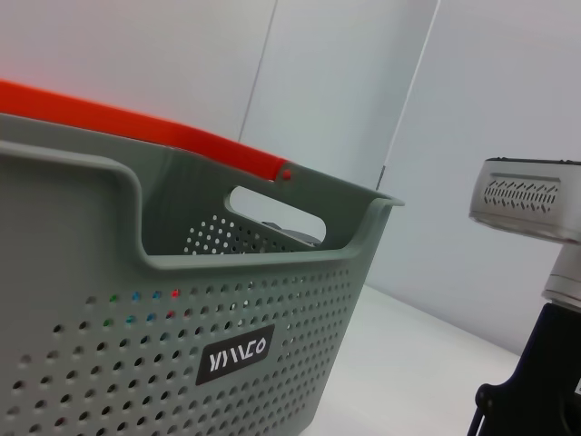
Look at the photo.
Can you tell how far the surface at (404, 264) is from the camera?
Around 936 mm.
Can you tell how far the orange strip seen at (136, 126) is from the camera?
Around 499 mm.
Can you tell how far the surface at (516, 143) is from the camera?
Around 846 mm.
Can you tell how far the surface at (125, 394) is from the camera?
Around 236 mm.
